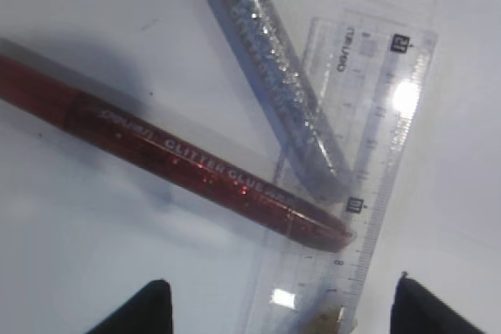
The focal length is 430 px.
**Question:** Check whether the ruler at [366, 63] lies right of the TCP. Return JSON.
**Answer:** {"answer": true}

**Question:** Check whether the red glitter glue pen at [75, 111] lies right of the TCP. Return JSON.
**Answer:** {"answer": false}

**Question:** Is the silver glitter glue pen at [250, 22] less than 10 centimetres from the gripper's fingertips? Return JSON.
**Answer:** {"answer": true}

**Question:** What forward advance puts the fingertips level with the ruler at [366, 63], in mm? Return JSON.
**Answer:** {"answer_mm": 37}

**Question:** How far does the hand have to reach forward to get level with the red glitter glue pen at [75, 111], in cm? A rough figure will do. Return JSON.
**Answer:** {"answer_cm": 3}

